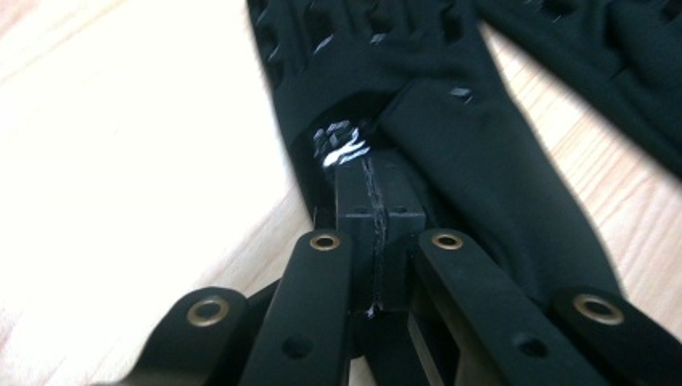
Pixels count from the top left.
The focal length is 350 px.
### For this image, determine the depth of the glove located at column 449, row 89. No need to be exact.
~0.14 meters

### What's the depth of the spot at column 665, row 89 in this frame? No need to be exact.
~0.15 meters

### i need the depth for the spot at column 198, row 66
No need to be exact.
~0.14 meters

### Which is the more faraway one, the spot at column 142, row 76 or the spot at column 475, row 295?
the spot at column 142, row 76

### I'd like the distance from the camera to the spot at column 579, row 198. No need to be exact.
~0.14 meters

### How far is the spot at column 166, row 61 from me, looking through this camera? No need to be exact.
~0.14 meters

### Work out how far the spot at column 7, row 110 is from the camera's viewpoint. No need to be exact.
~0.13 meters

